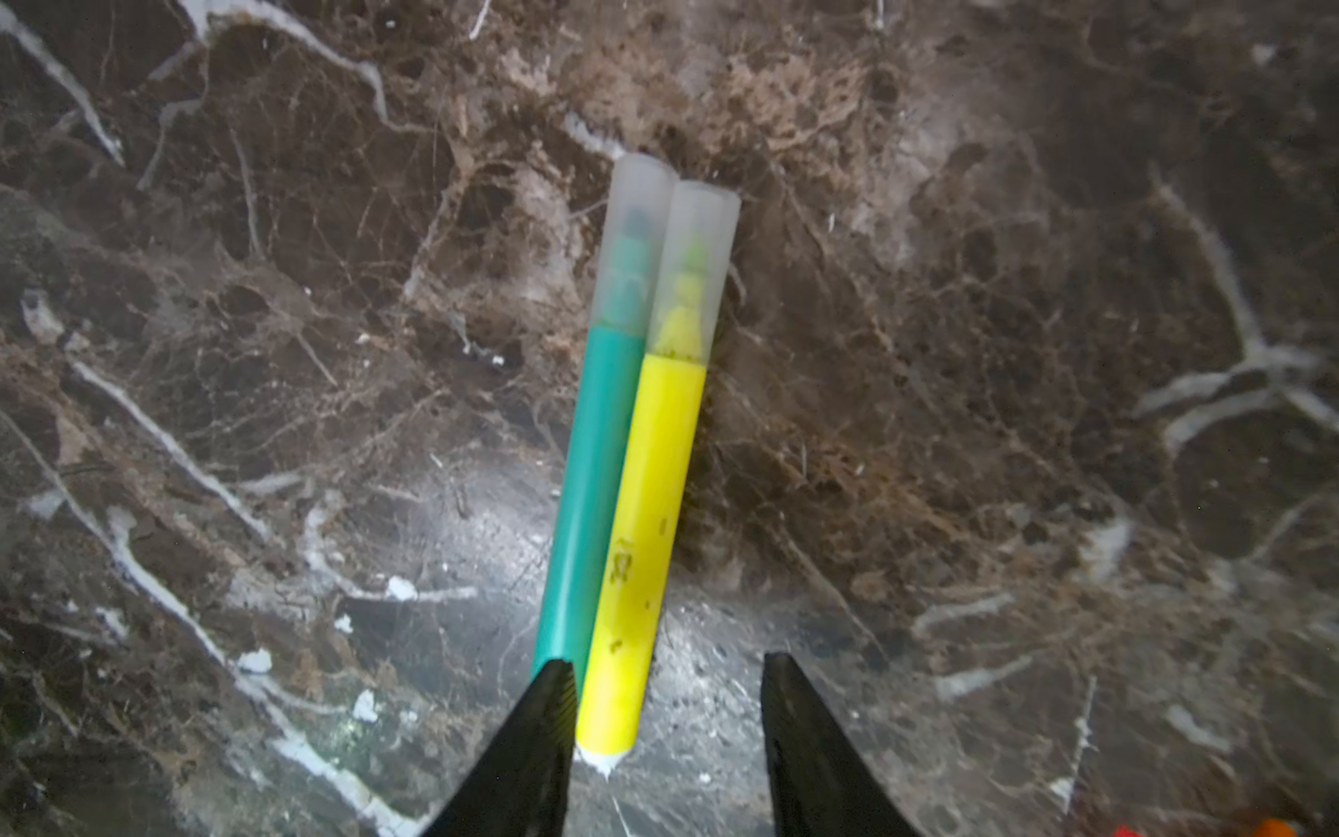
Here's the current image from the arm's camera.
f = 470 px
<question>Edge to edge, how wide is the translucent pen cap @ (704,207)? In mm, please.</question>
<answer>15 mm</answer>
